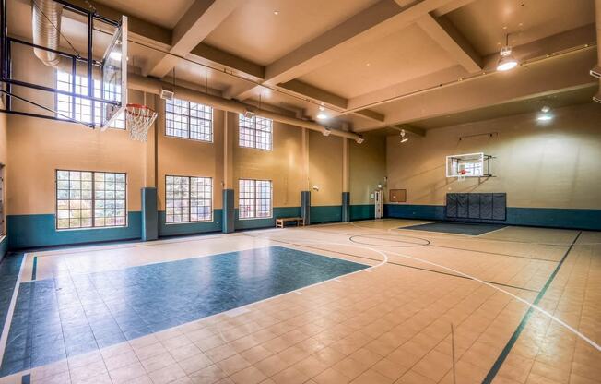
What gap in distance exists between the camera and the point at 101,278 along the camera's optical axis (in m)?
5.67

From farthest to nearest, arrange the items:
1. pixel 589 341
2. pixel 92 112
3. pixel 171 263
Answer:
pixel 171 263 → pixel 92 112 → pixel 589 341

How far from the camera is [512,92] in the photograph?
10156 millimetres

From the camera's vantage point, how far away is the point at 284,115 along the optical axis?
12469 millimetres

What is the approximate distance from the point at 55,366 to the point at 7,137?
820cm

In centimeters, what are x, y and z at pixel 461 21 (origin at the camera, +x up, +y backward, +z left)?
(413, -691, -390)

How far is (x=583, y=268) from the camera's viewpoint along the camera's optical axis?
6.44 meters

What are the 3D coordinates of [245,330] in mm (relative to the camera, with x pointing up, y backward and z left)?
(-1704, -3523, 678)

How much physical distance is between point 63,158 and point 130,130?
2.04m

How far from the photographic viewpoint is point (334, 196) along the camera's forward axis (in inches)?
677

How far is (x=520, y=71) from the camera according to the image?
946 cm

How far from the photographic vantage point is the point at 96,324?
3691 mm

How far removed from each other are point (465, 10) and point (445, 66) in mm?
2975

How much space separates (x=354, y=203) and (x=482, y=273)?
1253 cm

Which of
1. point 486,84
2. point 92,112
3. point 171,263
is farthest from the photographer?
point 486,84

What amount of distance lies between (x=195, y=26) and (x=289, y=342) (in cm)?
649

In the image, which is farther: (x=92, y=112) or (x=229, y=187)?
(x=229, y=187)

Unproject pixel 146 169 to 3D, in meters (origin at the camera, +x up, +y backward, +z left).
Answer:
(0.80, -10.09, 5.47)

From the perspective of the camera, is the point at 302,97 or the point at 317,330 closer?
the point at 317,330

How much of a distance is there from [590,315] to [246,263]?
6120 millimetres

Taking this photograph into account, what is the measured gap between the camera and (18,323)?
12.3ft

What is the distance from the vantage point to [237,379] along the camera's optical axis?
2564 mm
